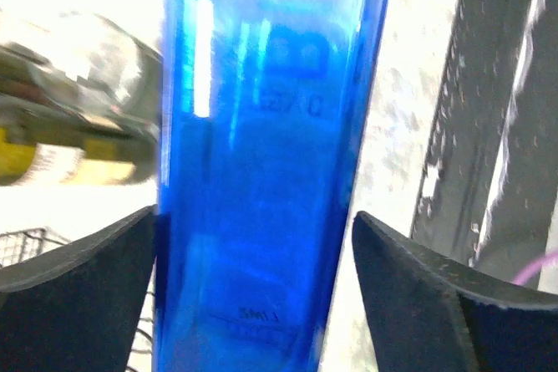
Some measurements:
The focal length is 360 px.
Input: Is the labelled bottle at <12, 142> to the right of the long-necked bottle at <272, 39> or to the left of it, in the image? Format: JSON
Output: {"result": "left"}
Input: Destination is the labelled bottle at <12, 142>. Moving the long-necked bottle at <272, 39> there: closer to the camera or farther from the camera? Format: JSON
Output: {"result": "farther"}
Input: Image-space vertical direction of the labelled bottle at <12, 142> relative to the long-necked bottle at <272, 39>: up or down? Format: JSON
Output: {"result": "down"}
